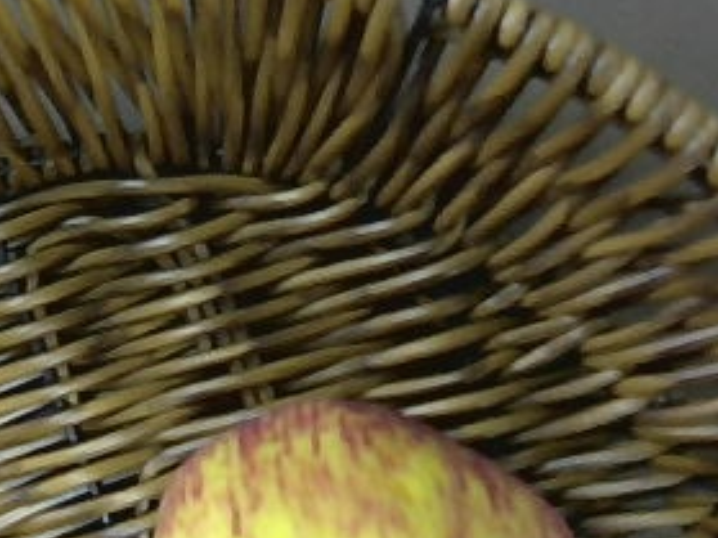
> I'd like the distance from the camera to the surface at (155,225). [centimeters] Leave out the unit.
20.4
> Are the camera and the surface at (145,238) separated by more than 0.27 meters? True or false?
False
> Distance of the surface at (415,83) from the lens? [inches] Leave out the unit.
7.2
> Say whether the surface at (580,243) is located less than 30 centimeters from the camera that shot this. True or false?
True
